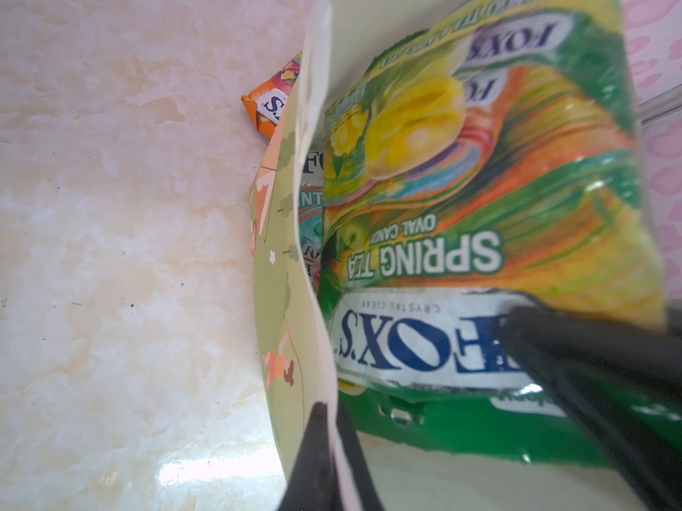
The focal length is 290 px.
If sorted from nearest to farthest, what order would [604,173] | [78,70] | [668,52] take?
[604,173] → [78,70] → [668,52]

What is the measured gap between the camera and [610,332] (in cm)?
6.7

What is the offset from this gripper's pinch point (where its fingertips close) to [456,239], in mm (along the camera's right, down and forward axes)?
(44, -55, 6)

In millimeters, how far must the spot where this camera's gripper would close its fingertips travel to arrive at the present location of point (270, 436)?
246

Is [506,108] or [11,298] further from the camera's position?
[11,298]

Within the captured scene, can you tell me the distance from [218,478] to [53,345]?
187 mm

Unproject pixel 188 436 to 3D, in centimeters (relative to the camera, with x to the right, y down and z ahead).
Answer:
(-14.6, 16.2, 26.9)

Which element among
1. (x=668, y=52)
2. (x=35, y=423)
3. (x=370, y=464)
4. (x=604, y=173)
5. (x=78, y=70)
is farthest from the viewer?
(x=668, y=52)

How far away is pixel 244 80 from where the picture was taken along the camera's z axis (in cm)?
33.0

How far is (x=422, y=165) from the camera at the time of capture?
0.111 m

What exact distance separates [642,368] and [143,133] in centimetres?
37.4

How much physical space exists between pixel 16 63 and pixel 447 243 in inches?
15.99

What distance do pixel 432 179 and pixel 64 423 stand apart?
0.341 metres

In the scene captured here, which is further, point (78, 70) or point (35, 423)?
point (78, 70)

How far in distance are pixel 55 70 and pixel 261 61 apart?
0.201 m

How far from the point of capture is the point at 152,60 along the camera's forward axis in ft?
0.971

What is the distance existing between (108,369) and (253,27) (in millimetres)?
381

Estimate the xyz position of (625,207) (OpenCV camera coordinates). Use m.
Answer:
(0.074, -0.012, 0.077)

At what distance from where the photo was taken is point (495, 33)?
0.100m

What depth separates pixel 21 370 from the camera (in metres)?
0.230

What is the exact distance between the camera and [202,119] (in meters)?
0.308

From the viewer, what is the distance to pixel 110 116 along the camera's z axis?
27.6 centimetres

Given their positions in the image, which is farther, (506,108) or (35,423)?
(35,423)

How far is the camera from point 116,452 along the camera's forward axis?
0.811 ft

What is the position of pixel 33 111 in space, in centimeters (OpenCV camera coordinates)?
(-28.6, -12.6, 25.4)

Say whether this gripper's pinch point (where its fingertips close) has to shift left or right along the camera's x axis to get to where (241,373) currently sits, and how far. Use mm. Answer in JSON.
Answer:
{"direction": "left", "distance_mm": 100}

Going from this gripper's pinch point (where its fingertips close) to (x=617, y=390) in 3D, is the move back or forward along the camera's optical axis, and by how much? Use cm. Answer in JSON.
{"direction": "back", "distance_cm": 2.5}
